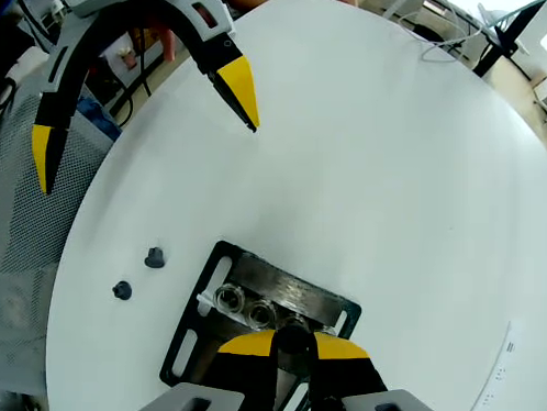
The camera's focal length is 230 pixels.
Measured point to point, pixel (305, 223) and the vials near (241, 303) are 9.5 cm apart.
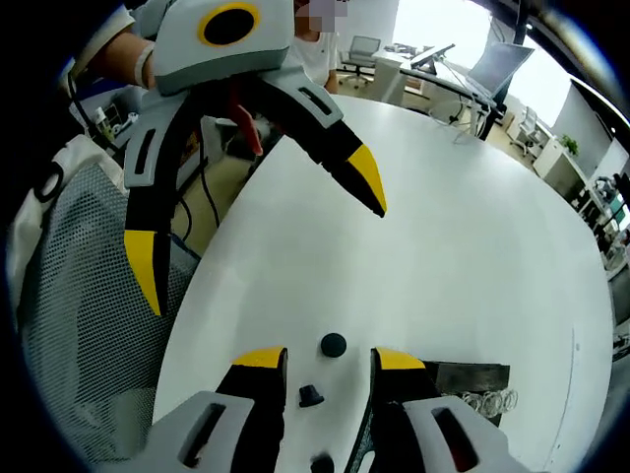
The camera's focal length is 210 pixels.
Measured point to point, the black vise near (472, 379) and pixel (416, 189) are 22.3 cm apart.
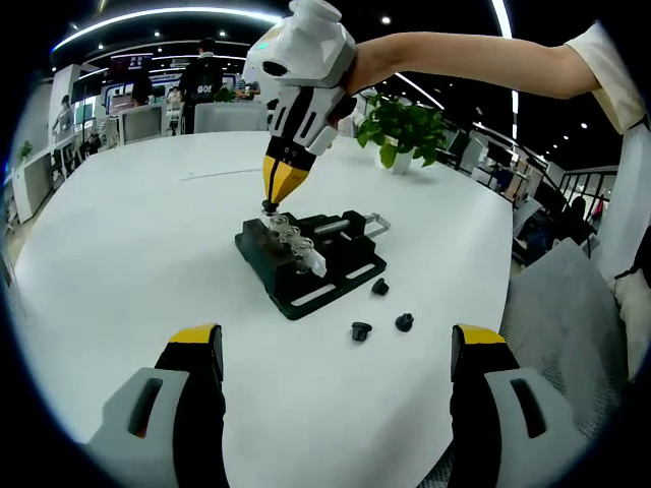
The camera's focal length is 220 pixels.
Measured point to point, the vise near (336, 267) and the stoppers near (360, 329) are 8.3 cm apart.
